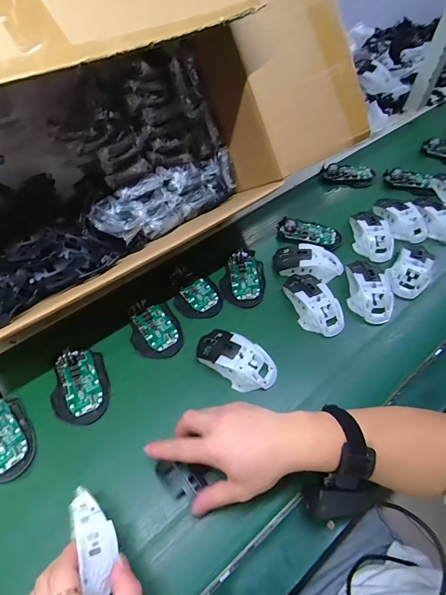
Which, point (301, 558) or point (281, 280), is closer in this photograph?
point (301, 558)

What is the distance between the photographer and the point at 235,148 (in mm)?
584

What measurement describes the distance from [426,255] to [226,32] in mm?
448

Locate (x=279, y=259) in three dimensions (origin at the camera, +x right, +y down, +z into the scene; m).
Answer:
(0.096, -0.064, 0.592)

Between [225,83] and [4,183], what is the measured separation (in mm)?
349

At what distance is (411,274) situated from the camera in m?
0.561

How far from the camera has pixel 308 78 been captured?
550mm

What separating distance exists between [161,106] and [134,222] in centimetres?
19.3

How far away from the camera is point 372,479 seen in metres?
0.378

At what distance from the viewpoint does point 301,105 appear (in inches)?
23.09

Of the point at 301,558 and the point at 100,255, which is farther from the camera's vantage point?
the point at 100,255

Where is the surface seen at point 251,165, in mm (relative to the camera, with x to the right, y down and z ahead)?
(47, -216, 568)

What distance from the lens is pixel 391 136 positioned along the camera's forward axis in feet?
3.146

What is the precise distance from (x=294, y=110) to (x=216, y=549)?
65.2cm

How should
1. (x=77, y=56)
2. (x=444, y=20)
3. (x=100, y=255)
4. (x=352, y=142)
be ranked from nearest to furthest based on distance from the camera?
(x=77, y=56), (x=100, y=255), (x=352, y=142), (x=444, y=20)

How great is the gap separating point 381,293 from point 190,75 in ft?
1.469

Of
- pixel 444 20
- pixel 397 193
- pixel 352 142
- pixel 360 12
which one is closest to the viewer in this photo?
pixel 352 142

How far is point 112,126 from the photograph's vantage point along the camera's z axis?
0.511 m

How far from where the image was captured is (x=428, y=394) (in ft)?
1.543

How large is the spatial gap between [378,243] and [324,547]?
1.515 ft

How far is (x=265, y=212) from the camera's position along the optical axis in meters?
0.853

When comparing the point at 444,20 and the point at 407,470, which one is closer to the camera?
the point at 407,470

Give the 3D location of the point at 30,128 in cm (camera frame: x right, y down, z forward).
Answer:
(-26.8, -23.4, 48.4)
